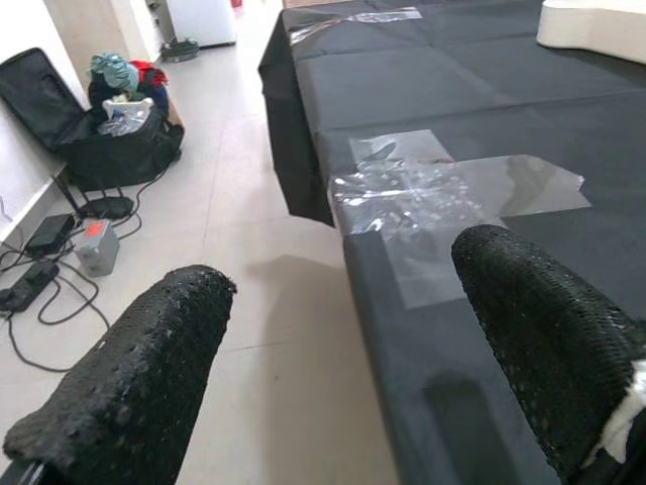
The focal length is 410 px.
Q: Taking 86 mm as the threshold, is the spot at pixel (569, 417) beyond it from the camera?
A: No.
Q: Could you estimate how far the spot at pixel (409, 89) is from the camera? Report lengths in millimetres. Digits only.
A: 348
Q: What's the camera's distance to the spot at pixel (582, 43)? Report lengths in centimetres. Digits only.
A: 40.0
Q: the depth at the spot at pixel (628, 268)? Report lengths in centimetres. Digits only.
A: 16.3
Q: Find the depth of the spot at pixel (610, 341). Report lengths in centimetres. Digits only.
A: 6.0
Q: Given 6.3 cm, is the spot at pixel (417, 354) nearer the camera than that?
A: No.
